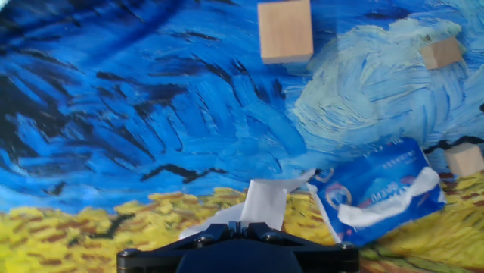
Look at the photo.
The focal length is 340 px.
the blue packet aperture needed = 9.5 centimeters.
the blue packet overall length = 13.3 centimeters.
